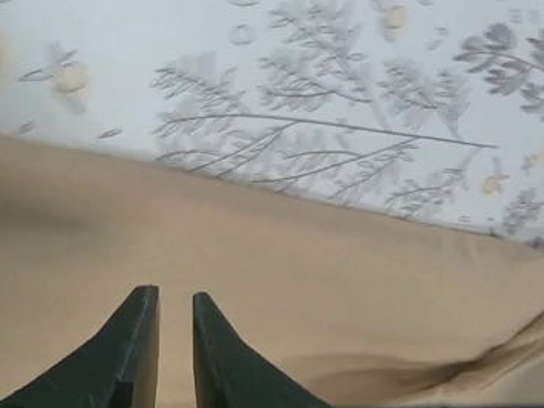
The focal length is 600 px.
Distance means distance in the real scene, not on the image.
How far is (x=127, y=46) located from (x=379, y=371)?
190 mm

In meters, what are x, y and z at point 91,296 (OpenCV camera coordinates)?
(-0.057, 0.029, 0.183)

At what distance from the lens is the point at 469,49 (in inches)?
9.78

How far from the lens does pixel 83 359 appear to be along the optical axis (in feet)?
0.30

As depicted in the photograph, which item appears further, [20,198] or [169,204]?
[169,204]

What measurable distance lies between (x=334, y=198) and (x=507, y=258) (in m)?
0.12

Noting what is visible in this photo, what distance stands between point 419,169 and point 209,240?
102 millimetres

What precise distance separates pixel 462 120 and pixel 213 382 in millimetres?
204

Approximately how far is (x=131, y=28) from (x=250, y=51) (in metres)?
0.04

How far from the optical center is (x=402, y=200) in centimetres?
26.0

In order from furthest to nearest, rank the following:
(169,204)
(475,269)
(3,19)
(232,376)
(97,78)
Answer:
1. (475,269)
2. (169,204)
3. (97,78)
4. (3,19)
5. (232,376)

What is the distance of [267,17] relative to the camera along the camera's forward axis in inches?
7.44

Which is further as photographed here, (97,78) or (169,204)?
(169,204)

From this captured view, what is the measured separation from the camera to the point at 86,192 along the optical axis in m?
0.17

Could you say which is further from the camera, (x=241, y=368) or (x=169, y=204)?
(x=169, y=204)

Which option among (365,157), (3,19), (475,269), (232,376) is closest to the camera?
(232,376)

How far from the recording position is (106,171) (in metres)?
0.17

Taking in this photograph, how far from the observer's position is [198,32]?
0.18 m

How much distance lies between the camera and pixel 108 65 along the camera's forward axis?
164 mm

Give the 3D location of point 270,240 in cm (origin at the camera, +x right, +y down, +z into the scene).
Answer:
(-0.1, 1.3, 21.8)

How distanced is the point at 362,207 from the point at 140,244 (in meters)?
0.10

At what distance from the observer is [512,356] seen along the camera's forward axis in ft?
1.07

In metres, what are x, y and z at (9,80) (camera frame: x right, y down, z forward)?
(-0.068, -0.032, 0.150)
